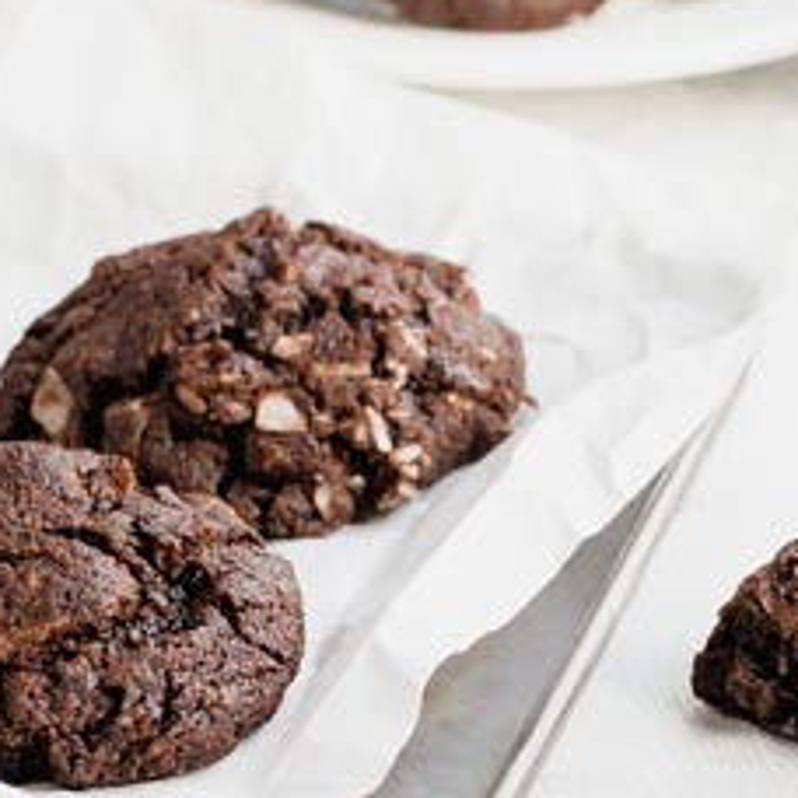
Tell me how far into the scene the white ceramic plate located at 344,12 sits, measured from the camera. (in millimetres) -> 893 millimetres
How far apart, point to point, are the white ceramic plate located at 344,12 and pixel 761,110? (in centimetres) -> 7.3 centimetres
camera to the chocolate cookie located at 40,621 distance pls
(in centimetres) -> 69.8 centimetres
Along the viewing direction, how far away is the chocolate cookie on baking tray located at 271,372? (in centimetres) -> 75.1 centimetres
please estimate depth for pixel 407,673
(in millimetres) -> 706 millimetres
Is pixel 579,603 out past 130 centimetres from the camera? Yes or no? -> No
